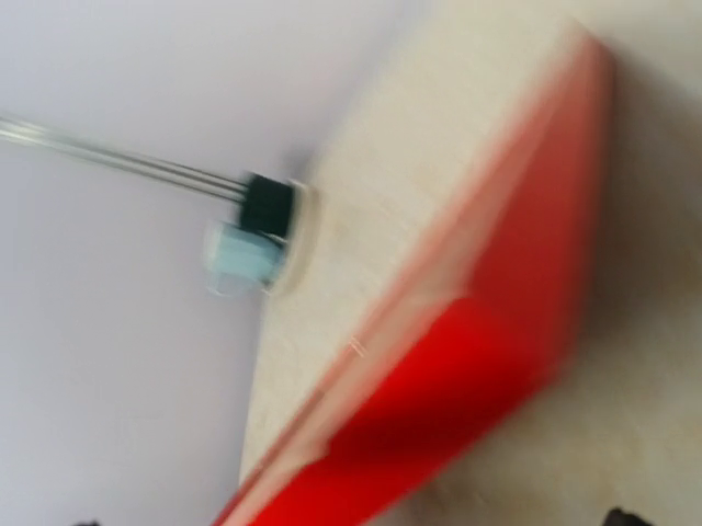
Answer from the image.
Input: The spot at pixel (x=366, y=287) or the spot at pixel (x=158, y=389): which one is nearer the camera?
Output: The spot at pixel (x=366, y=287) is closer.
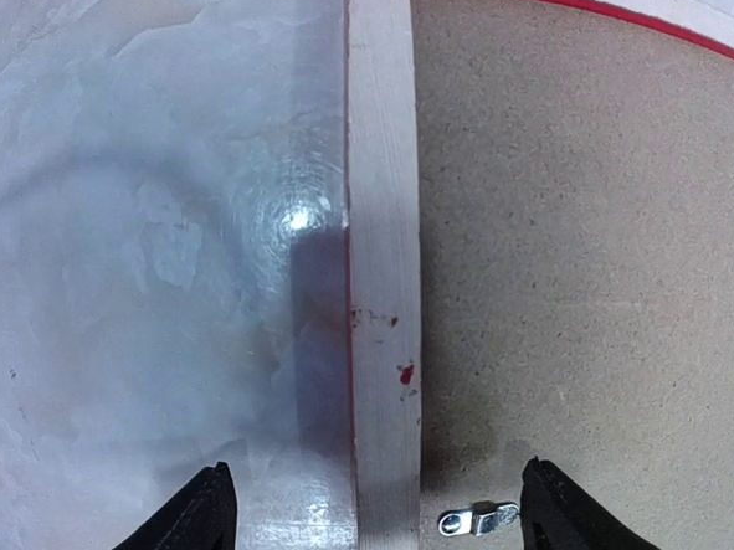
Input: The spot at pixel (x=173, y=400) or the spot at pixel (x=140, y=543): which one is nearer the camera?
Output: The spot at pixel (x=140, y=543) is closer.
